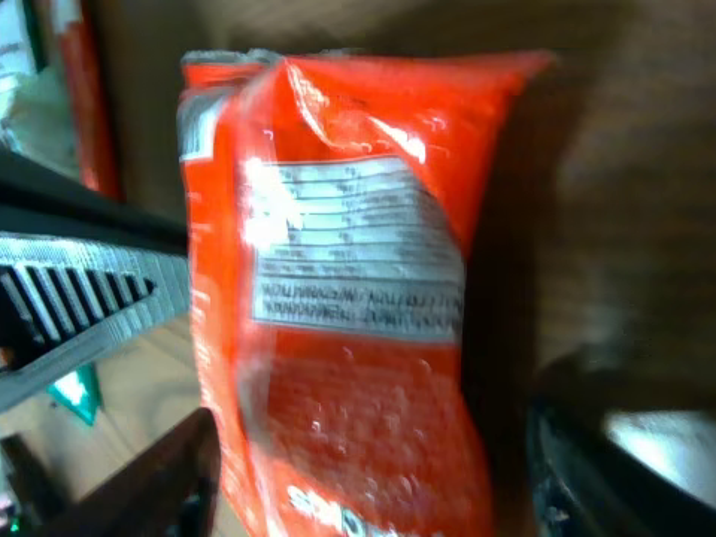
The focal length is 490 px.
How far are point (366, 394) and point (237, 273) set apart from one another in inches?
1.35

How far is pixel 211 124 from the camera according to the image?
0.098 meters

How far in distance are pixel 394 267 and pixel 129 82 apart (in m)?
0.180

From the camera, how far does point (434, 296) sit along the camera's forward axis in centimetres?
7.5

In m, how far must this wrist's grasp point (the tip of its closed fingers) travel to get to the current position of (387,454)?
0.017

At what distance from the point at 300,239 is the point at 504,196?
0.040m

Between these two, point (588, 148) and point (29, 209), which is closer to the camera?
point (588, 148)

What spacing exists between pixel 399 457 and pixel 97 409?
11.54 inches

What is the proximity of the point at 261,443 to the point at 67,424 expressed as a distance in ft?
1.209

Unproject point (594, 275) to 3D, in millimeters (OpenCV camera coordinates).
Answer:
(41, 1, 83)

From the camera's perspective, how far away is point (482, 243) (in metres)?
0.098

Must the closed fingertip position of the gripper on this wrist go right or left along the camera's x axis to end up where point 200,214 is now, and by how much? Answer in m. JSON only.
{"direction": "left", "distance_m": 0.034}

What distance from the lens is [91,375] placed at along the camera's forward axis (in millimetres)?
304

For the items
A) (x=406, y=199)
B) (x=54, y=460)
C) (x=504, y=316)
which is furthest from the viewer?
(x=54, y=460)

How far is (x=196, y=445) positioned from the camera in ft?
0.266

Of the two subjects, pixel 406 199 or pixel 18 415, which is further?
pixel 18 415

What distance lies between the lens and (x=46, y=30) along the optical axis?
26.5 cm

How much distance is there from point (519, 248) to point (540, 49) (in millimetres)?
35

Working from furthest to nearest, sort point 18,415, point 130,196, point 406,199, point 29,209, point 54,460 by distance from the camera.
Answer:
point 18,415 → point 54,460 → point 130,196 → point 29,209 → point 406,199

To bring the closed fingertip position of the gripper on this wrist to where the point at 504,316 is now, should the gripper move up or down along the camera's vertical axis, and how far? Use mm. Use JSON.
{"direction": "up", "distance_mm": 25}

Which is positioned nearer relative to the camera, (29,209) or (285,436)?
(285,436)

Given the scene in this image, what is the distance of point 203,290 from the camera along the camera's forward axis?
10.5 centimetres

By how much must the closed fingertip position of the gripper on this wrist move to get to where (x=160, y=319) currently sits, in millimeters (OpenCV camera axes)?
(-58, -19, 45)

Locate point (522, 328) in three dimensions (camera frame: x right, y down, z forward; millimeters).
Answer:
(32, 12, 94)

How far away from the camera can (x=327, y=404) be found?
0.084 m

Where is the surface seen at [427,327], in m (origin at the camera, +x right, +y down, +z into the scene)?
(0.011, 0.009, 0.075)

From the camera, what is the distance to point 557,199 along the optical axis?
0.086m
